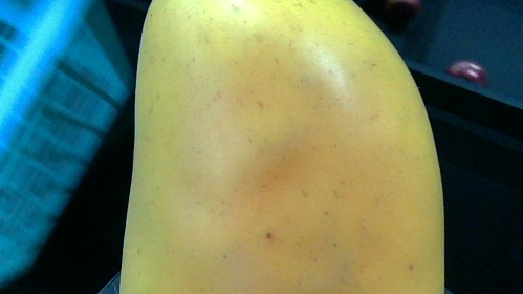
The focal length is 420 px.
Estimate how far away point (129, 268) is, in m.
0.073
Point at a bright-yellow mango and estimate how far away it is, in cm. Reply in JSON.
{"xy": [281, 211], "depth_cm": 6.2}
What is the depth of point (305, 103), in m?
0.063
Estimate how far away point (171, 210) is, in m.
0.066
